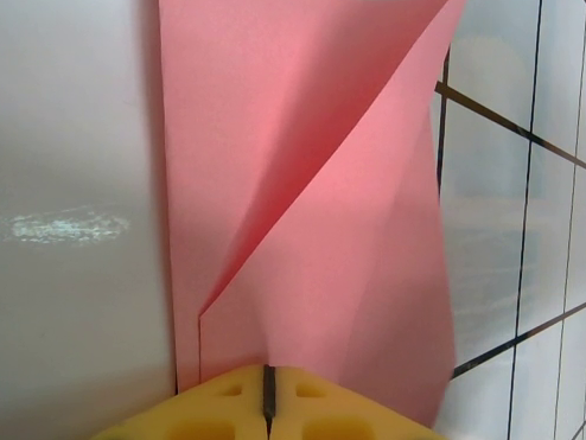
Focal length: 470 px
| distance from camera to the point at (177, 247) | 79 mm |
| distance from camera to the point at (110, 299) | 71 mm |
| the point at (517, 75) observed depth | 213 mm |
| depth at the point at (495, 389) | 216 mm |
